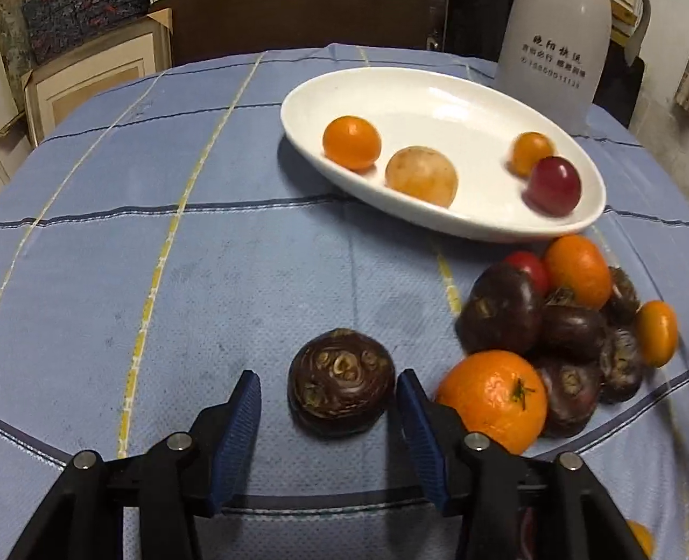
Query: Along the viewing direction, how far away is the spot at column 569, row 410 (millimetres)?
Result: About 109mm.
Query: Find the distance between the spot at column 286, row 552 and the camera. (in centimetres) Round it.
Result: About 9cm.
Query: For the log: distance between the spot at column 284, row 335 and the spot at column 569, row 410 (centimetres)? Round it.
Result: About 13cm.
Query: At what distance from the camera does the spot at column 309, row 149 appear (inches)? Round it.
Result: About 7in.
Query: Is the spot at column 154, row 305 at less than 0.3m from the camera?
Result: Yep.
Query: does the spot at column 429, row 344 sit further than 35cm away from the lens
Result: Nope.
